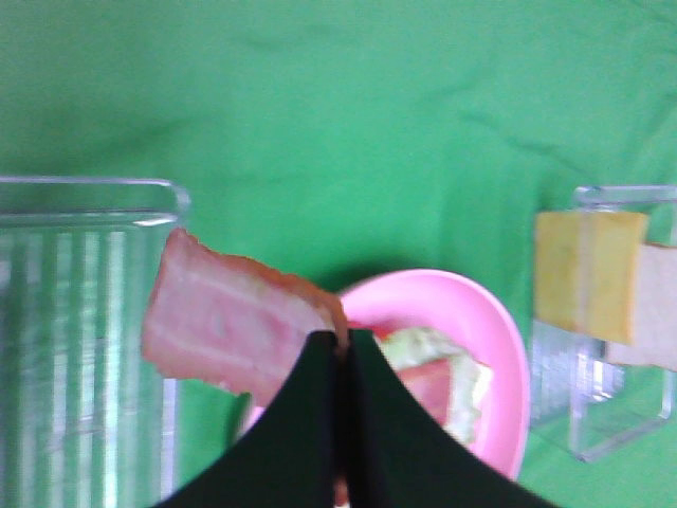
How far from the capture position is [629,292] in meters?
0.336

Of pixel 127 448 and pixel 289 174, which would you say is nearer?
pixel 127 448

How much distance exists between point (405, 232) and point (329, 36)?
0.128 metres

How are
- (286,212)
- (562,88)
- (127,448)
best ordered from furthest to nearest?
(562,88), (286,212), (127,448)

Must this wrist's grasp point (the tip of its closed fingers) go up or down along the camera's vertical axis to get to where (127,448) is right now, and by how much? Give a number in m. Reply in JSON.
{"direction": "down", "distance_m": 0.070}

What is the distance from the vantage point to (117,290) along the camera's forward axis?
244 millimetres

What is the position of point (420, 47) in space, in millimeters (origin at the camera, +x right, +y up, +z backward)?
(54, 118, -337)

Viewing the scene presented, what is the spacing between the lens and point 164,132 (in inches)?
9.98

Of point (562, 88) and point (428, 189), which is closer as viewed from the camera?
point (428, 189)

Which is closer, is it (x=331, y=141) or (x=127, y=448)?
(x=127, y=448)

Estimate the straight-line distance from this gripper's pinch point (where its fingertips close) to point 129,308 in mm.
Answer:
158

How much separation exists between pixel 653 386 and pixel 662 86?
0.288m

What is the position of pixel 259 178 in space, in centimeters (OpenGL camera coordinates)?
(-4.1, 2.8, -28.1)

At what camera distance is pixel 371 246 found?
32.2 cm

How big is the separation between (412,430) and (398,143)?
0.883 feet

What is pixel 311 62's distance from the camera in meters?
0.296

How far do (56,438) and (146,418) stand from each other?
3.8 centimetres

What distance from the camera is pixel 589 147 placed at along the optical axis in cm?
43.9

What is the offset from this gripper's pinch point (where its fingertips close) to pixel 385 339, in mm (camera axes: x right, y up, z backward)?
(28, -31, -179)

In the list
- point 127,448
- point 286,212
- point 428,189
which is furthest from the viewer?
point 428,189

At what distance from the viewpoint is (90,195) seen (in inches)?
9.35

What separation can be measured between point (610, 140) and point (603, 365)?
197mm

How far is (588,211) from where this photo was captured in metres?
0.365

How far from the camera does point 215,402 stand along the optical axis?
0.892 ft

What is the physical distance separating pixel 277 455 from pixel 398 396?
0.081 feet

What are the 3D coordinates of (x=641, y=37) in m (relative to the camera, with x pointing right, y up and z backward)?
(0.275, 0.174, -0.475)

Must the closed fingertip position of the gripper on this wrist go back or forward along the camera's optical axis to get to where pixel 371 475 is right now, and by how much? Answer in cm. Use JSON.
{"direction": "back", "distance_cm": 5.5}
